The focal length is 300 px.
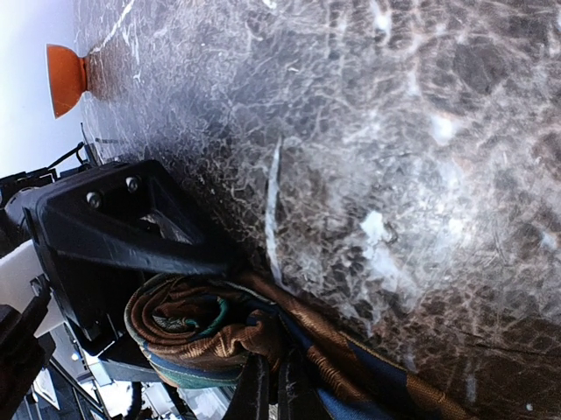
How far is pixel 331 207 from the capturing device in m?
0.066

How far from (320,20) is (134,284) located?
0.155 meters

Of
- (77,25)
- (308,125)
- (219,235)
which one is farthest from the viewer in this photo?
(77,25)

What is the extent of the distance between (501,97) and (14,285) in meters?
0.190

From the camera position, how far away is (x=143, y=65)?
0.448ft

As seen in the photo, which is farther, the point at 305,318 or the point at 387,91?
the point at 305,318

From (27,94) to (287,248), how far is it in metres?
0.697

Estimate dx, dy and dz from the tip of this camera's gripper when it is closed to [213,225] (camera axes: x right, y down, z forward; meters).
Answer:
(-0.023, -0.046, 0.019)

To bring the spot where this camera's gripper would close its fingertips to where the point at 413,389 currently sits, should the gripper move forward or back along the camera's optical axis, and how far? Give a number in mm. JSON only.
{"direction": "back", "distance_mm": 36}

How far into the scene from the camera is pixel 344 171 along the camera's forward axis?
0.060 m

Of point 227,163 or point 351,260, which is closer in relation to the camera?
point 351,260

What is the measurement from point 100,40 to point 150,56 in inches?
6.40

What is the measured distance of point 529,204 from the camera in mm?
33

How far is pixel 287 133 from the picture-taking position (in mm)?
70

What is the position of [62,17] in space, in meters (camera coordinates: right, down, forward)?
(-0.415, -0.382, 0.407)

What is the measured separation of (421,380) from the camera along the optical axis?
0.058m

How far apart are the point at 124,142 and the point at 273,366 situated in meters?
0.207

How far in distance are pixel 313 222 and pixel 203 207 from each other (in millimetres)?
64

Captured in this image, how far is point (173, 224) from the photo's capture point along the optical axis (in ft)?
0.401

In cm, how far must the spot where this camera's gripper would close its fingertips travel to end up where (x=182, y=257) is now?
4.7

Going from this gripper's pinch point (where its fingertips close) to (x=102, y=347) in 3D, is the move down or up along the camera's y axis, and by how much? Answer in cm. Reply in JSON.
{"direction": "down", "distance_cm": 2.7}

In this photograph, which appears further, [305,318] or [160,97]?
[160,97]

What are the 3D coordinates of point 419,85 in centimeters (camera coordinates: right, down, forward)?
(2.4, -2.0, 4.2)

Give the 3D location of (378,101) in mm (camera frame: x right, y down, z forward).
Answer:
(19, -19, 49)

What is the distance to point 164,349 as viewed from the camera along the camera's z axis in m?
0.083

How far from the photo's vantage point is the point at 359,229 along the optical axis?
6.2 cm

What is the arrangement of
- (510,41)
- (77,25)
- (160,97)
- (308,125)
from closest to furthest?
1. (510,41)
2. (308,125)
3. (160,97)
4. (77,25)
